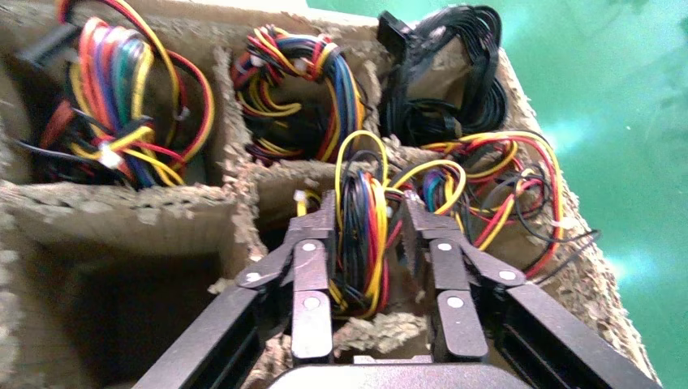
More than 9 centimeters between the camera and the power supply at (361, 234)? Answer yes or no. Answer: yes
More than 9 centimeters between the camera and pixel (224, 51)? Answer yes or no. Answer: yes
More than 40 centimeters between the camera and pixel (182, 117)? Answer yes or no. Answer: no
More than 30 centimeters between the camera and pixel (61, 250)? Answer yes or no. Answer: no
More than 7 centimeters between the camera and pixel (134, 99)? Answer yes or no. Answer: yes
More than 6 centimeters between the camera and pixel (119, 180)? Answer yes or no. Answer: yes
